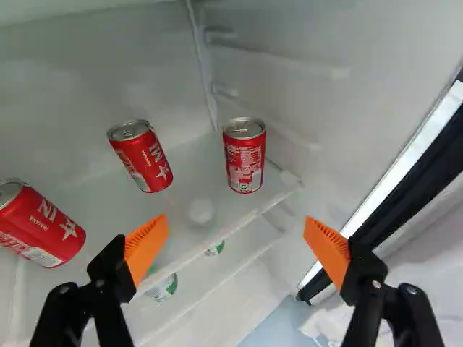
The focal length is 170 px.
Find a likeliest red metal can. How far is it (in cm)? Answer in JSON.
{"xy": [244, 134], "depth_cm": 20.9}
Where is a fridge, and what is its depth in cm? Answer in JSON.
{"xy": [344, 79], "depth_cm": 16.7}
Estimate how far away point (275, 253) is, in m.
0.50
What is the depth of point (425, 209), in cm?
16.7
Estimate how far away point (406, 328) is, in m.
0.09
